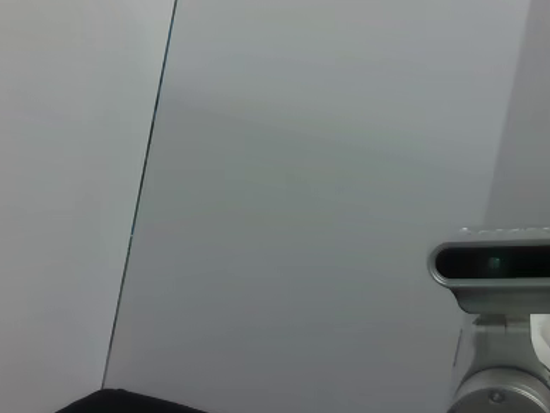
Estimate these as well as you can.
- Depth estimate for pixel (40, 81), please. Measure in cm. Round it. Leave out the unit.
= 71
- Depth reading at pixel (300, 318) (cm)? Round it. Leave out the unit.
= 95
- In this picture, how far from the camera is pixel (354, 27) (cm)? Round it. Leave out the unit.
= 94
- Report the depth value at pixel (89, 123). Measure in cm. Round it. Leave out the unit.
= 80
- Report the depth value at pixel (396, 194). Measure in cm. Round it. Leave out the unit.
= 95
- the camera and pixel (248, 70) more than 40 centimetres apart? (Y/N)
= Y
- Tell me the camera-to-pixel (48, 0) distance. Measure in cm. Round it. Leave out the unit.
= 70
